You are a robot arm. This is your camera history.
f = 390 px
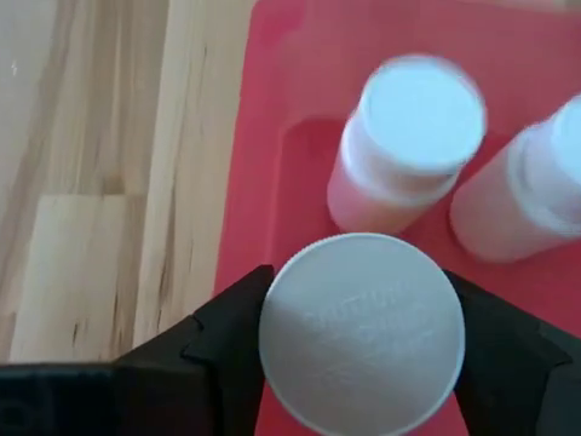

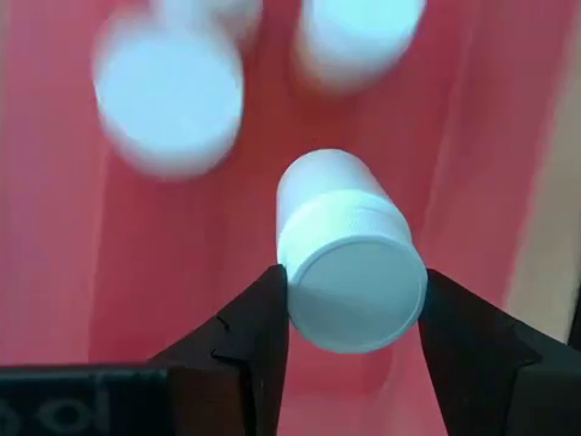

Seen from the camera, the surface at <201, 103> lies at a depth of 134 mm.
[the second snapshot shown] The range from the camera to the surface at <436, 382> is 89 mm.
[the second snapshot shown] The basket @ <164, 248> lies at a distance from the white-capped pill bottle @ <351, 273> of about 139 mm.
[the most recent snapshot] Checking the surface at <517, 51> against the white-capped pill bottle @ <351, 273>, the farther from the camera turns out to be the surface at <517, 51>.
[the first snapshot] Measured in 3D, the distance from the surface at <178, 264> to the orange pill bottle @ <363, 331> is 112 mm.
